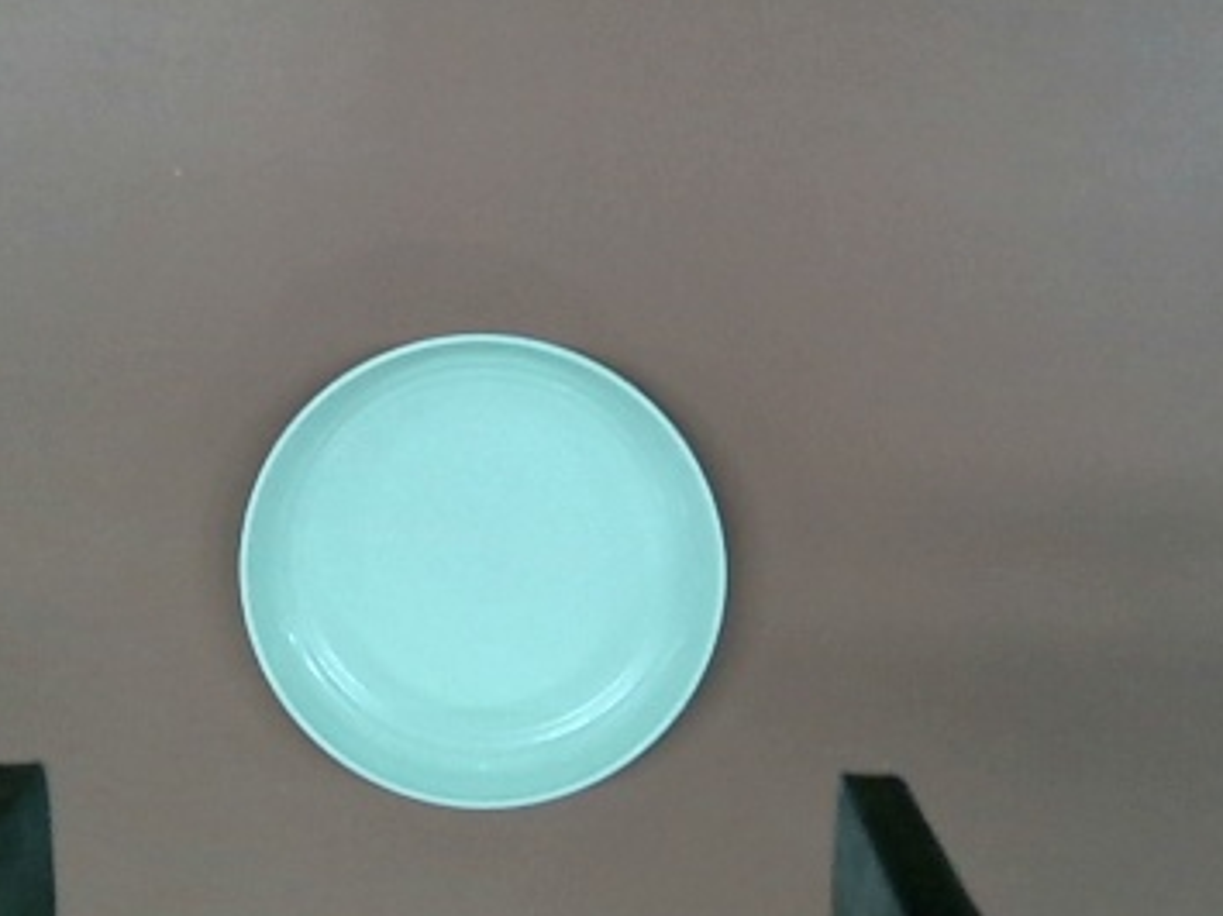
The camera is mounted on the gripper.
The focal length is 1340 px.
Q1. Is the empty green plate's width bigger than 4.8 inches? True or false?
A1. True

Q2. Depth reading at the empty green plate? [inches]
A2. Somewhere near 22.1 inches.

